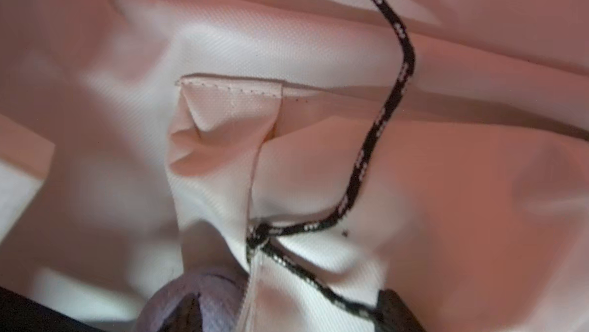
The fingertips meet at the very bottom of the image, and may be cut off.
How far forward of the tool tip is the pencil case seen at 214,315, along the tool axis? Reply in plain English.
Projected onto the approach axis, the distance from the fingertips to the pencil case seen at 214,315 comes to 1.1 cm.
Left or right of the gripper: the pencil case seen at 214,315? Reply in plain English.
To line up with the pencil case seen at 214,315, the gripper must shift left.
